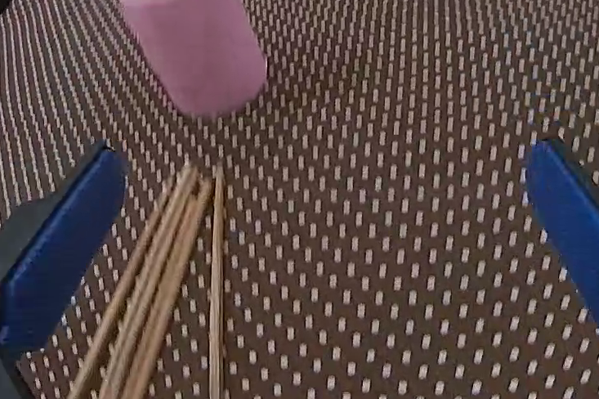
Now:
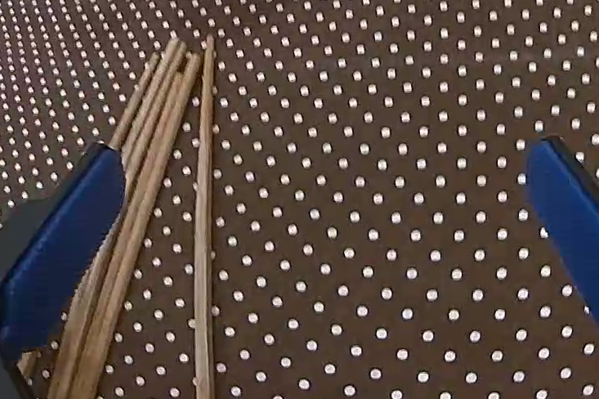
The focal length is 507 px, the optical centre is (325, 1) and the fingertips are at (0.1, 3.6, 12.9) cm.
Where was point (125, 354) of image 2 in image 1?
out of view
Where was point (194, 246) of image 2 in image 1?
[208, 342]
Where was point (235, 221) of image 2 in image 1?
[243, 325]
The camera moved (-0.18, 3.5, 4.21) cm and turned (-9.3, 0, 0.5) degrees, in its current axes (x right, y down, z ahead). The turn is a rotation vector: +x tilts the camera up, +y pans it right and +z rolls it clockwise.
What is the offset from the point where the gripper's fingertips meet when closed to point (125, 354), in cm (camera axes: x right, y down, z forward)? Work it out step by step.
Match in image 1: out of view, so can't triangulate
Estimated depth ≈ 16.3 cm
Right of the camera ≈ -8.5 cm
Down from the camera ≈ 15.0 cm
From the fingertips = (right, down, depth) - fingertips = (-8.5, 15.0, 16.3) - (0.1, 3.6, 12.9) = (-8.6, 11.4, 3.4) cm
Would closing now pinch that exact spot? no
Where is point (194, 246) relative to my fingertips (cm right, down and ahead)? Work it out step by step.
Match in image 1: (208, 342)
Lens distortion: too large to triangulate
Estimated depth ≈ 19.8 cm
Right of the camera ≈ -5.8 cm
Down from the camera ≈ 10.8 cm
From the fingertips = (right, down, depth) - fingertips = (-5.8, 10.8, 19.8) - (0.1, 3.6, 12.9) = (-5.9, 7.2, 6.9) cm
Would closing now pinch that exact spot? no
